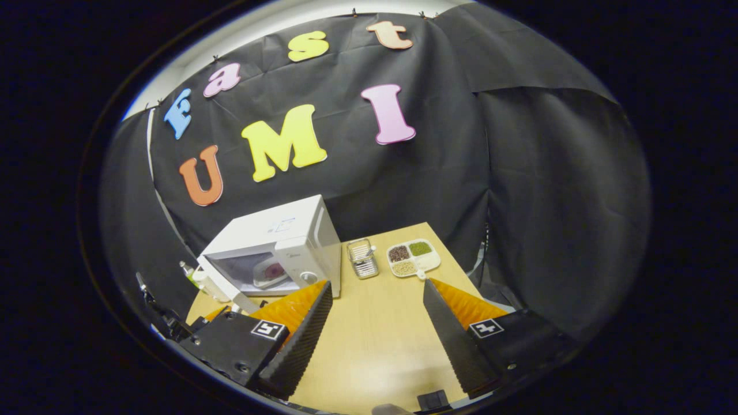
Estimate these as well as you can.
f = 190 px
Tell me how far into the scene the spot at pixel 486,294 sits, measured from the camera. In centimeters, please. The spot at pixel 486,294 sits about 95 centimeters away.
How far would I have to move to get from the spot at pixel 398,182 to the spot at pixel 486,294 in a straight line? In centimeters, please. Estimated: 104 centimeters.
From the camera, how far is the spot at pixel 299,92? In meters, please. 0.58 meters.
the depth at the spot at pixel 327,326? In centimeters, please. Roughly 39 centimeters.
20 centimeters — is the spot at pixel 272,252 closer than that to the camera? No.
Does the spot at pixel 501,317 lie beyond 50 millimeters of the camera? Yes.
